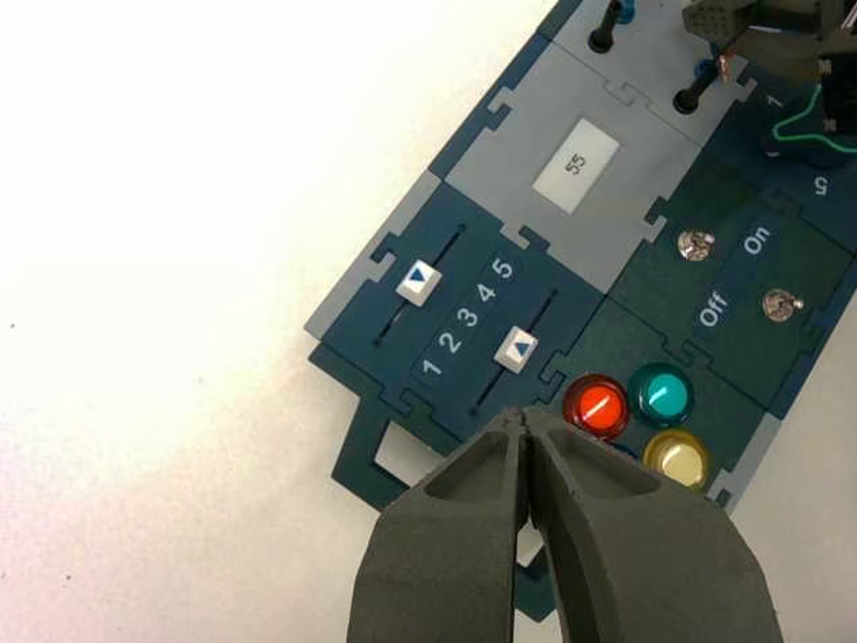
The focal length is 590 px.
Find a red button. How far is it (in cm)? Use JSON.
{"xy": [595, 413], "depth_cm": 27.8}
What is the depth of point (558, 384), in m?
0.286
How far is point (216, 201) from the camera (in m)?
0.368
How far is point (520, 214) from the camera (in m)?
0.298
